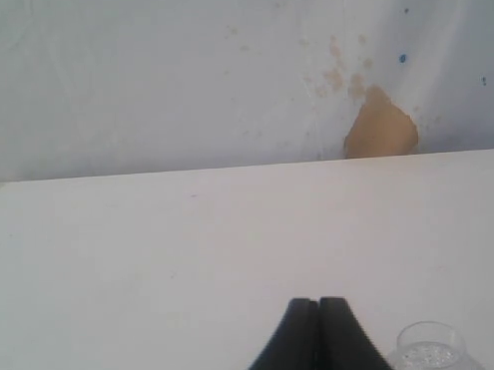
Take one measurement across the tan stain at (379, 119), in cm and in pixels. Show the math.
Physical size ≈ 10.4 cm
Opposite edges: (377, 86), (382, 156)
Size in pixels = sqrt((382 - 377)^2 + (156 - 86)^2) = 70 px
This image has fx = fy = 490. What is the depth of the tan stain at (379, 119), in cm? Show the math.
Depth = focal length * physical size / size in pixels = 490 * 10.4 / 70 = 72.8 cm
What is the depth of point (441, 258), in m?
0.471
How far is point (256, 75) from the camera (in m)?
0.663
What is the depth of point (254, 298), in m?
0.443
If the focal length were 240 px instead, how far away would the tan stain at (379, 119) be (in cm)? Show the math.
Depth = focal length * physical size / size in pixels = 240 * 10.4 / 70 = 35.7 cm
